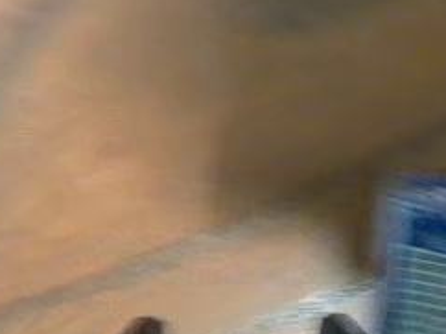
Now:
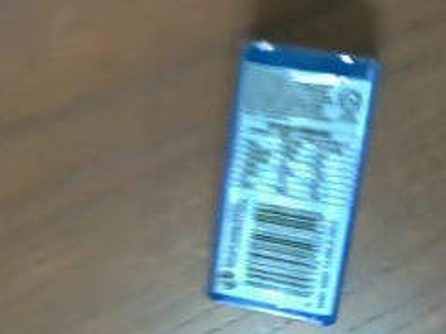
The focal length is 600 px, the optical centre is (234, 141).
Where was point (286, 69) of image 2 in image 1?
out of view
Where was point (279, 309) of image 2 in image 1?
out of view
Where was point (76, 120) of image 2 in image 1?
[120, 292]
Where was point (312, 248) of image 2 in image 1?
out of view
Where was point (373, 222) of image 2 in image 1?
out of view
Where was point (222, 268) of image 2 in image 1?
out of view
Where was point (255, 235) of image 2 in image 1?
out of view
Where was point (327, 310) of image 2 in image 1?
out of view
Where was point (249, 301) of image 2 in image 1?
out of view
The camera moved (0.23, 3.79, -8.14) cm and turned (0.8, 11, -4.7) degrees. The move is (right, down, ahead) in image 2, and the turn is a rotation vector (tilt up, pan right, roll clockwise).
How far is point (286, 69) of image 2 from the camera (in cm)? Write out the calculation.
Match in image 1: out of view, so can't triangulate
Estimated depth ≈ 16.4 cm
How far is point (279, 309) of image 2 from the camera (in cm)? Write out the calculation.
Match in image 1: out of view, so can't triangulate
Estimated depth ≈ 17.2 cm
